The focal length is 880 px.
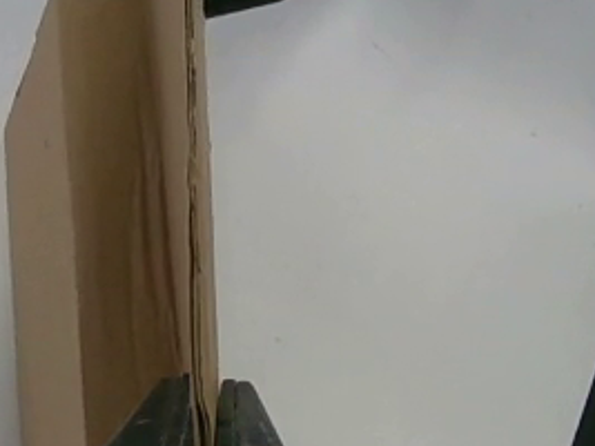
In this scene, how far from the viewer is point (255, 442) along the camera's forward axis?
0.353 ft

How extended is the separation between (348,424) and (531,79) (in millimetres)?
260

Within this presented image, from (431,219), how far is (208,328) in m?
0.377

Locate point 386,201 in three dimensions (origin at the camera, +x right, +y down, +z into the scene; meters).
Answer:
(0.049, -0.011, 0.490)

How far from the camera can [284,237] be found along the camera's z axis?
0.454 m

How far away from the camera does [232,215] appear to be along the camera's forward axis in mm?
443

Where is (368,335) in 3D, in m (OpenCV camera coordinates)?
(0.037, 0.060, 0.461)

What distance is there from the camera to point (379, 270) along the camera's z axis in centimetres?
47.6

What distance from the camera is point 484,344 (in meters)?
0.496

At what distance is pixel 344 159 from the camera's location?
0.485 m

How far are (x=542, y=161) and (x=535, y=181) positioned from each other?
1.5cm

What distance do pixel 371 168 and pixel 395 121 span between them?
0.118 ft

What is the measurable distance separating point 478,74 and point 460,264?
0.123 metres

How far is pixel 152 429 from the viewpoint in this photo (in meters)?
0.112

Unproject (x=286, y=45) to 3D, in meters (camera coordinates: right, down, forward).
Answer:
(-0.007, -0.096, 0.487)

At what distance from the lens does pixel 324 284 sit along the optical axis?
0.457 m

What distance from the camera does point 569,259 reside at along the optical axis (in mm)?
543

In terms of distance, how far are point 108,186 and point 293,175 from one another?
24.8cm
